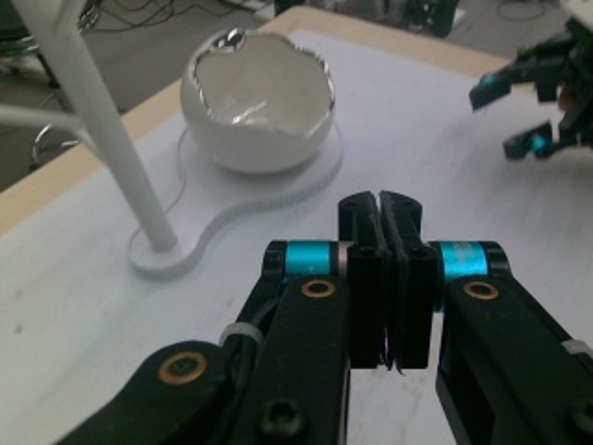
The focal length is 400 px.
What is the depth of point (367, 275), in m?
0.09
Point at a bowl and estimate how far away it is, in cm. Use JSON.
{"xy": [260, 101], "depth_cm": 39.7}
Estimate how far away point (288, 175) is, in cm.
38.2
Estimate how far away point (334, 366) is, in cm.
5.7
